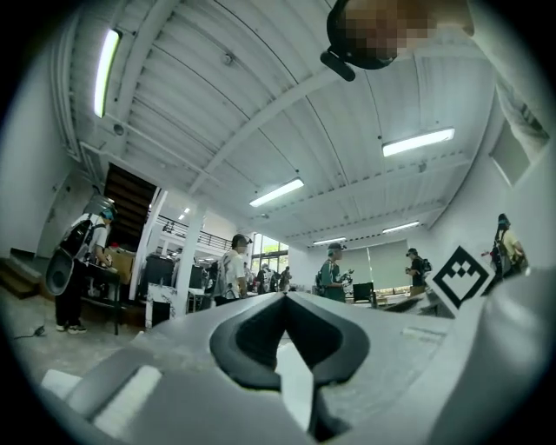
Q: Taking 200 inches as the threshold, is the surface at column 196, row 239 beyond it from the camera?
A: No.
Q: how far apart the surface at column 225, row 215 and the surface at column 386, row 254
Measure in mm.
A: ~5791 millimetres
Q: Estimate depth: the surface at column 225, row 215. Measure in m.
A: I'd estimate 3.102 metres.
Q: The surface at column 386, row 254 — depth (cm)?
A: Maybe 429.7 centimetres.
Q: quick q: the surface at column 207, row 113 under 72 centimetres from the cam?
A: No.
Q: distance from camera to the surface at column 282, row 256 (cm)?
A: The depth is 537.1 centimetres.
